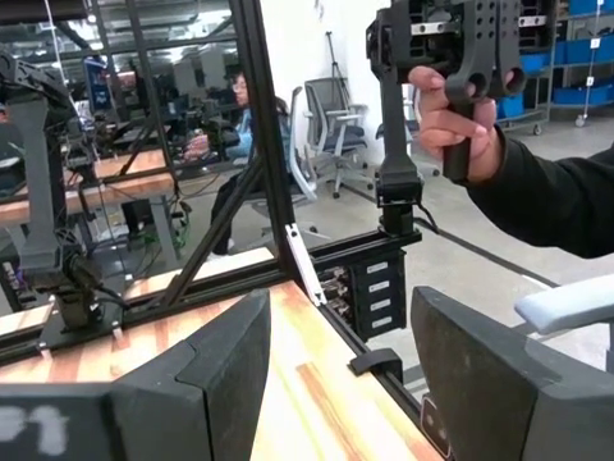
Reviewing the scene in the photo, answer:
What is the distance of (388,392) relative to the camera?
18.70 inches

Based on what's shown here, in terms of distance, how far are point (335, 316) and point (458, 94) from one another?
1.303 feet

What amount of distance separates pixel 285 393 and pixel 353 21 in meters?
4.67

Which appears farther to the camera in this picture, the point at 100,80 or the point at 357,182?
the point at 357,182

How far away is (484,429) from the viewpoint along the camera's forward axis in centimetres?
7.2

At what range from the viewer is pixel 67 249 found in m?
0.61

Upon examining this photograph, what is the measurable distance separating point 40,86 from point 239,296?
17.43 inches

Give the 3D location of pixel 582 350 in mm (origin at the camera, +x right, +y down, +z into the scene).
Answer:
(1126, 489, 1671)

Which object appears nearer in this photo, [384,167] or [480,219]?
[384,167]

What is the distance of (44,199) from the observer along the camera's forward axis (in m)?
0.60

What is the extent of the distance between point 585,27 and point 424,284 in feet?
15.64

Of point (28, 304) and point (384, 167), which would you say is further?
point (28, 304)

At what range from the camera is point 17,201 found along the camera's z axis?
70.49 inches

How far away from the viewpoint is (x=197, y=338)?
75 millimetres

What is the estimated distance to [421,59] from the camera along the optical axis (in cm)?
33.8

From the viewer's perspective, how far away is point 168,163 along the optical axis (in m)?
2.00

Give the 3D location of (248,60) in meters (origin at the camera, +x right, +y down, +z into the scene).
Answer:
(-0.089, -0.257, 0.630)
